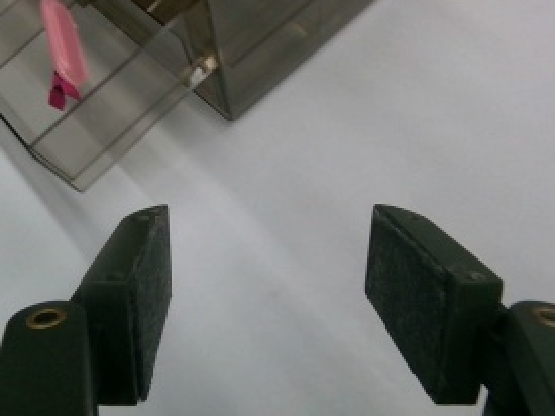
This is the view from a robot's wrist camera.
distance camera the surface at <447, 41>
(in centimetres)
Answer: 22 centimetres
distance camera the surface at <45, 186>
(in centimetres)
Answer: 20 centimetres
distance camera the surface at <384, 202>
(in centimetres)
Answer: 19 centimetres
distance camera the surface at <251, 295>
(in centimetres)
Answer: 17 centimetres
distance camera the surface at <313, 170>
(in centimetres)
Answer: 19 centimetres
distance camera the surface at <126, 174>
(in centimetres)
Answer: 20 centimetres
